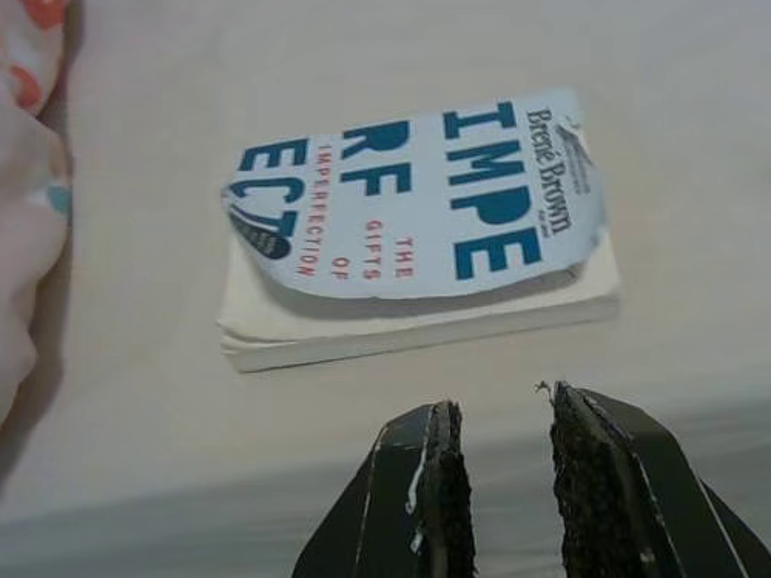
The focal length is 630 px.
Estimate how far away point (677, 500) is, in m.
0.070
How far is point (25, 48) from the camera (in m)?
0.354
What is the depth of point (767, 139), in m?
0.322
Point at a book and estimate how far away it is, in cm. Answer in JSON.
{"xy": [444, 225], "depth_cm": 30.8}
